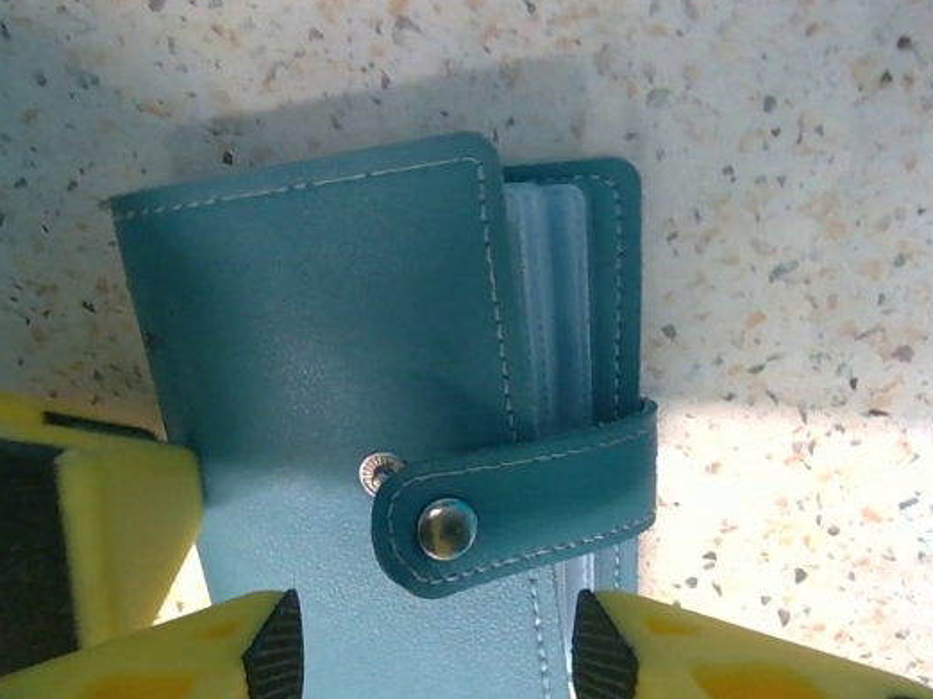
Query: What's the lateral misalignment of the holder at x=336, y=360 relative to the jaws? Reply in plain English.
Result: Probably 0.6 in left.
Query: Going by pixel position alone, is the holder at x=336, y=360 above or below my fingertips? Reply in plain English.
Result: The holder at x=336, y=360 appears above the fingertips in the frame.
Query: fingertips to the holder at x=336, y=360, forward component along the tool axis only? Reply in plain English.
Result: About 1.2 in.
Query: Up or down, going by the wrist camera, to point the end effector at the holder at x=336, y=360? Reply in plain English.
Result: Up from the camera's view.
